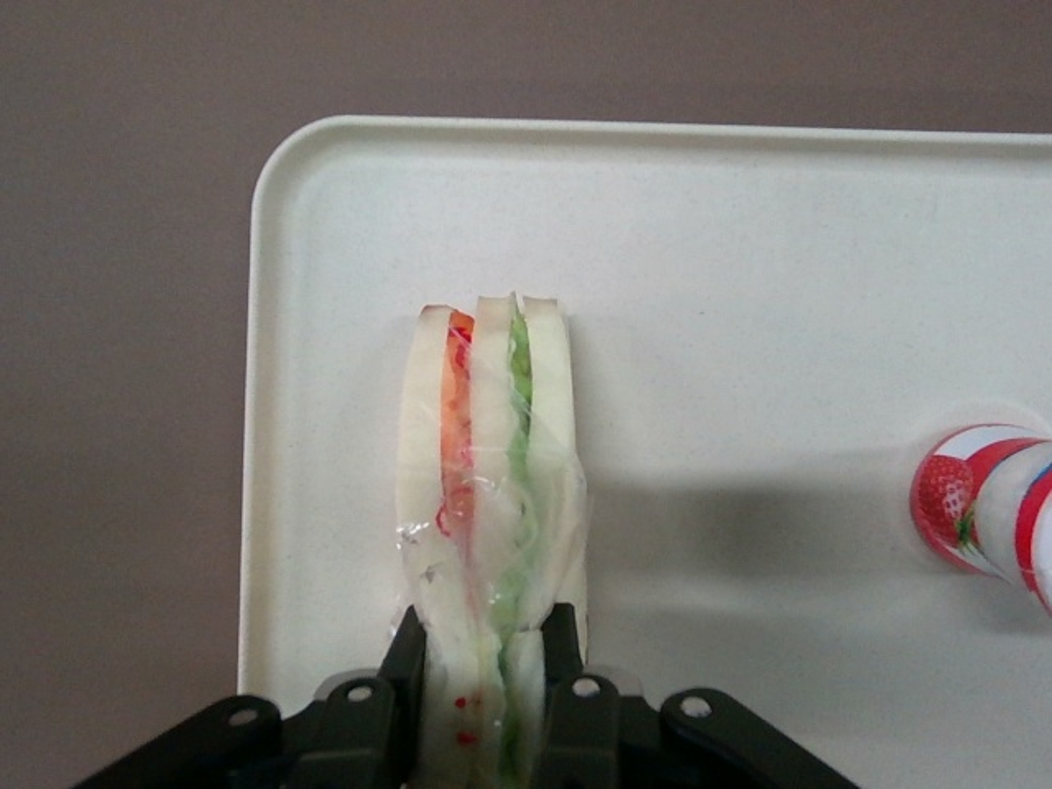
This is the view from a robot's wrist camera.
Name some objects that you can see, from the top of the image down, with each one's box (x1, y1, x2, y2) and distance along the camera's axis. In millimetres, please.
white tray: [240, 118, 1052, 789], 217 mm
red and white bottle: [911, 424, 1052, 613], 179 mm

